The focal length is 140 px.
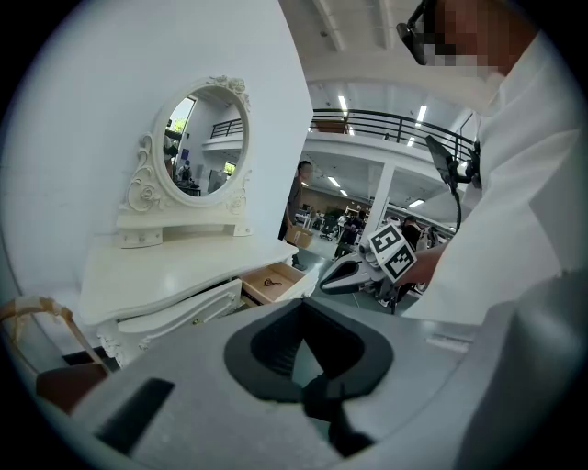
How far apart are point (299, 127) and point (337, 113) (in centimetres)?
312.6

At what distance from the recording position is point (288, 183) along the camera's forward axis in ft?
4.62

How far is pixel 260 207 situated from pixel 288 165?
1.795 feet

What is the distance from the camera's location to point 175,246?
19.33 inches

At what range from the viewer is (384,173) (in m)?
2.69

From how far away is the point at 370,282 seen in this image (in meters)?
0.25

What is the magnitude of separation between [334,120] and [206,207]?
4221mm

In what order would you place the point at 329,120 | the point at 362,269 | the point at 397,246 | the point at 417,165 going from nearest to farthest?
the point at 397,246 → the point at 362,269 → the point at 417,165 → the point at 329,120

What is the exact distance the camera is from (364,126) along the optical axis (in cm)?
288.3

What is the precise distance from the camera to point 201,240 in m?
0.63

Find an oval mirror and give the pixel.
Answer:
[204, 139]

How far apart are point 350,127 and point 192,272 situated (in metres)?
4.45

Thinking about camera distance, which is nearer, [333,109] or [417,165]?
[417,165]

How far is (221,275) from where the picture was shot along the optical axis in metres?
0.47

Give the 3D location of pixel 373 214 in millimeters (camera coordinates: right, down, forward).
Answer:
(1732, -475, 2922)

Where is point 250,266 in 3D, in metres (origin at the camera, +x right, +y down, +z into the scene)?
(-0.216, 0.145, 0.604)

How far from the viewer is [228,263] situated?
54.1 cm

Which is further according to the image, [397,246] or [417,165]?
[417,165]
